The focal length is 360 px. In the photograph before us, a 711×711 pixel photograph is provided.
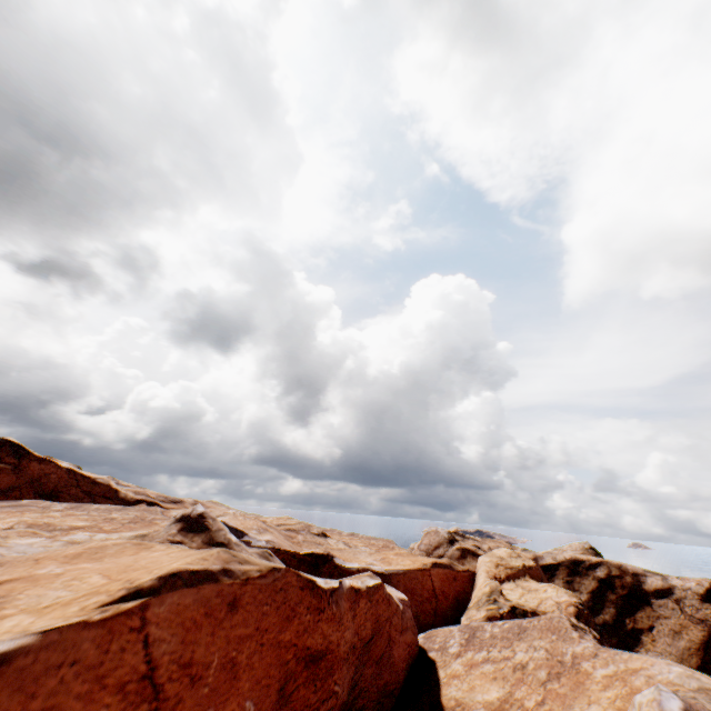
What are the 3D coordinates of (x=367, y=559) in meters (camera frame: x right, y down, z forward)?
(1.22, 21.25, 37.06)

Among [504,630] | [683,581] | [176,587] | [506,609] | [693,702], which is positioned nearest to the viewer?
[176,587]

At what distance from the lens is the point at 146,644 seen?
7816 mm

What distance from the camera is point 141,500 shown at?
49906 millimetres

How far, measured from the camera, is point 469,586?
35094 millimetres

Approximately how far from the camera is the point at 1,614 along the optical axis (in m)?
7.65

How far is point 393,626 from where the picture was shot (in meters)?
19.7

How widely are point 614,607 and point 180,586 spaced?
4678 centimetres

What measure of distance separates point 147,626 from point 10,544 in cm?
1196

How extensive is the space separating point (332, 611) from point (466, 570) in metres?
27.9

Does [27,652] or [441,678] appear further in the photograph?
[441,678]

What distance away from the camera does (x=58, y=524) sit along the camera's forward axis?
26672mm

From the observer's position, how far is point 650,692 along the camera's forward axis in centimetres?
1227

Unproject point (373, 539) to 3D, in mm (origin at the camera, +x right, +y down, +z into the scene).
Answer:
(3487, 34975, 67625)

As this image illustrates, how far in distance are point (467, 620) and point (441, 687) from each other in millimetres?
11685

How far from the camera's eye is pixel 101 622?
24.0 ft

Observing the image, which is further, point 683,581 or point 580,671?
point 683,581

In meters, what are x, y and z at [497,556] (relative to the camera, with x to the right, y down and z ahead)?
(15.07, 21.33, 37.81)

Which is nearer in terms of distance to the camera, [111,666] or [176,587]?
[111,666]

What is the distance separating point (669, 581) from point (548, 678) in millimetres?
30968

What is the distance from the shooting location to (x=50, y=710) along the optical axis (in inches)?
251

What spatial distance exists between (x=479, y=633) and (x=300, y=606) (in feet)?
51.9

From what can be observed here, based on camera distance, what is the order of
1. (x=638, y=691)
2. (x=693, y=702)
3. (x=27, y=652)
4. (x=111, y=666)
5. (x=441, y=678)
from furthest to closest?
(x=441, y=678) > (x=638, y=691) > (x=693, y=702) > (x=111, y=666) > (x=27, y=652)
